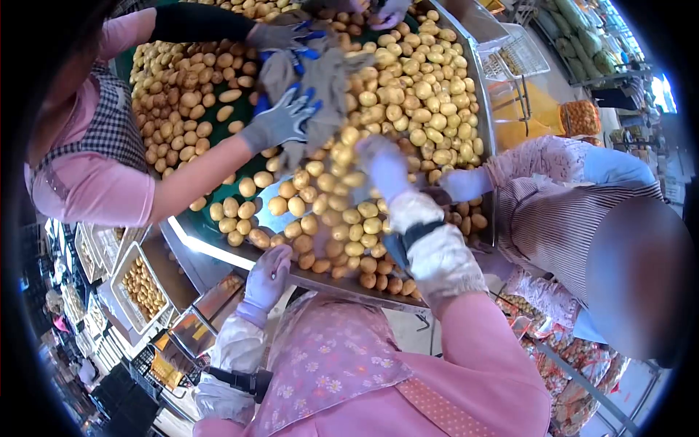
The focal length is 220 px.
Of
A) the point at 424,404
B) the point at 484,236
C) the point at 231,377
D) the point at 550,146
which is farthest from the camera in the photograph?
the point at 484,236

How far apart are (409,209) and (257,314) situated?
0.323 metres

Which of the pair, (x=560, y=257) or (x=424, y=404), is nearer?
(x=424, y=404)

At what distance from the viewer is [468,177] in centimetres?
44.5

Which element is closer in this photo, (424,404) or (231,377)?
(424,404)

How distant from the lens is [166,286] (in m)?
0.852

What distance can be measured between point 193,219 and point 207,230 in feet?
0.175

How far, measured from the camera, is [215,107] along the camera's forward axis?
442mm

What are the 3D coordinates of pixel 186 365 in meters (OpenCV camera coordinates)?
(-0.763, 0.589, 0.624)

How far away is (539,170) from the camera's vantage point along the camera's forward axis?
1.214ft

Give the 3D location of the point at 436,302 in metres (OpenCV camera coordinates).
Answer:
(0.121, 0.113, 0.327)

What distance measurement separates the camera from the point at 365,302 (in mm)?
543

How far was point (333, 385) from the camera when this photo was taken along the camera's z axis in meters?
0.209

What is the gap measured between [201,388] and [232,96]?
62.6 centimetres

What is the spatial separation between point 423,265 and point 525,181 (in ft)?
1.632

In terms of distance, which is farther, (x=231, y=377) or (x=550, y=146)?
(x=550, y=146)

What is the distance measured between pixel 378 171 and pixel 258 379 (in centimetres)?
45.0

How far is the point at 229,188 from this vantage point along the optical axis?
479mm

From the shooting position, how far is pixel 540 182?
1.620 ft

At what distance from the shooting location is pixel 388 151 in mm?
421

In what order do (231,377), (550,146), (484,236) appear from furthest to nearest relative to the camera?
(484,236) > (550,146) > (231,377)

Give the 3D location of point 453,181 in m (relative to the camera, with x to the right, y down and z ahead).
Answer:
(0.207, -0.109, 0.455)

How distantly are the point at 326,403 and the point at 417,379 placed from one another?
10.0 cm
